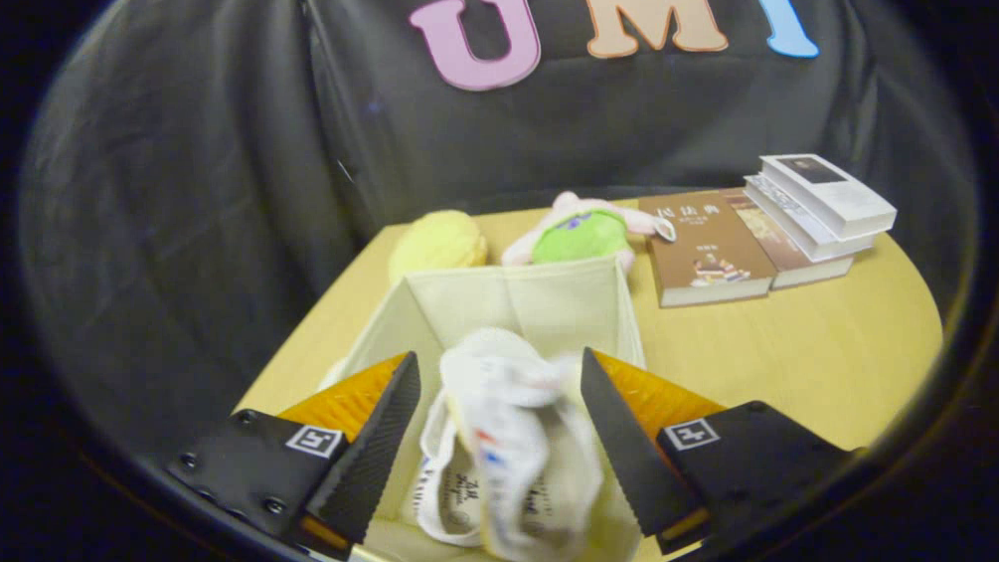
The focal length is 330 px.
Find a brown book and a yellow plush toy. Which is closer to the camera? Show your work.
Brown book: at (715, 268), depth ≈ 34.9 cm
Yellow plush toy: at (440, 243), depth ≈ 50.8 cm
Depths: 34.9 < 50.8
Answer: brown book
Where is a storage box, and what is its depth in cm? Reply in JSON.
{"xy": [560, 302], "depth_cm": 26.3}
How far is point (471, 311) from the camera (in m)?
0.283
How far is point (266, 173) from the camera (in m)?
0.630
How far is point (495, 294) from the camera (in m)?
0.269
